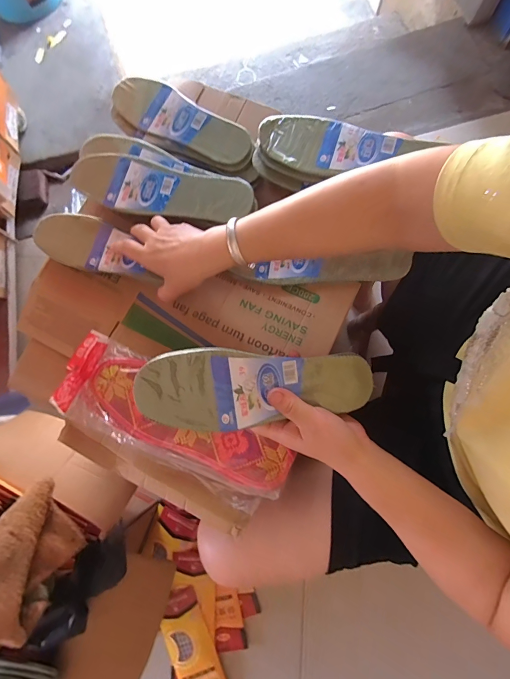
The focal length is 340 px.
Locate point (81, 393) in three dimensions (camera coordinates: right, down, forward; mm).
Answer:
(-213, 66, 418)

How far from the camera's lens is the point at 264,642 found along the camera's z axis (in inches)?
31.38

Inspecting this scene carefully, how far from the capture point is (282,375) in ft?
1.13

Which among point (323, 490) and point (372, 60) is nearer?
point (323, 490)

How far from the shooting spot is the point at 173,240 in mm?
401

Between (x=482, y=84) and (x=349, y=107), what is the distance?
416 mm

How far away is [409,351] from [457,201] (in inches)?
14.23

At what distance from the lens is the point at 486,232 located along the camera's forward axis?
25.1 cm

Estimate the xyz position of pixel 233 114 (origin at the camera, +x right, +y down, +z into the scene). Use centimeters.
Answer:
(-3.2, -34.5, 52.2)

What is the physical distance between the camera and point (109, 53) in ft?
3.65

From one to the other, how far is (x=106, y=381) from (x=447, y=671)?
1189 millimetres

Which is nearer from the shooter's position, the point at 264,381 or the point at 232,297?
the point at 264,381

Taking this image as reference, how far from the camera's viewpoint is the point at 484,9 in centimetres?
104.1

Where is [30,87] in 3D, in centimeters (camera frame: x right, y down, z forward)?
(-73.2, -82.1, 111.1)

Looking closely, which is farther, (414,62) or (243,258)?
(414,62)

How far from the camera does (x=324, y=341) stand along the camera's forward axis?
43.5cm

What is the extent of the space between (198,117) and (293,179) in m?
0.17

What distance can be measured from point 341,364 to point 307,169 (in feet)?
0.80

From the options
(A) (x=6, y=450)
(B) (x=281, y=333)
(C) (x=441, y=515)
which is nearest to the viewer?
(C) (x=441, y=515)

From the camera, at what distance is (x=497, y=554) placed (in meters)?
0.31

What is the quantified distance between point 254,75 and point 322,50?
28.5 centimetres

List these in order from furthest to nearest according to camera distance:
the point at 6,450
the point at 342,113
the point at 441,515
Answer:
the point at 342,113 > the point at 6,450 > the point at 441,515

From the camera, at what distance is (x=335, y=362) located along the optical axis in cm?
35.7
